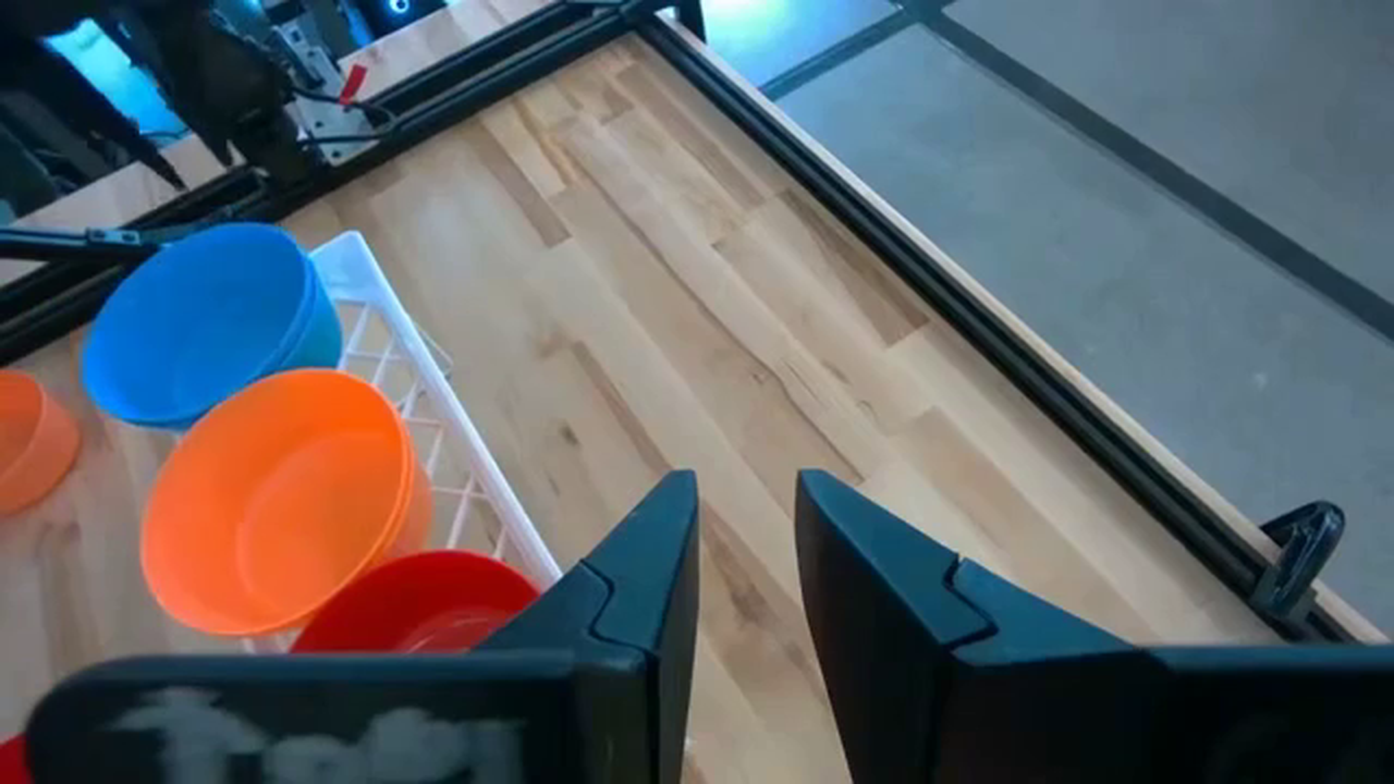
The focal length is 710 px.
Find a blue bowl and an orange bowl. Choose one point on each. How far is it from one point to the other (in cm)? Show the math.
Blue bowl: at (214, 319), depth ≈ 40.0 cm
Orange bowl: at (35, 421), depth ≈ 55.5 cm
Gap in the image plane ≈ 25.6 cm
Depth gap = 55.5 − 40.0 = 15.5 cm
Distance = √(gap in the image plane² + depth gap²) = √(25.6² + 15.5²) = 29.9 cm
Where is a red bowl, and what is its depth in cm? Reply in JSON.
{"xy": [438, 597], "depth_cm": 29.6}
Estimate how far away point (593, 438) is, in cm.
51.6
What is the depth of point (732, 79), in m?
0.666
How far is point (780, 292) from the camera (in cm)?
55.5
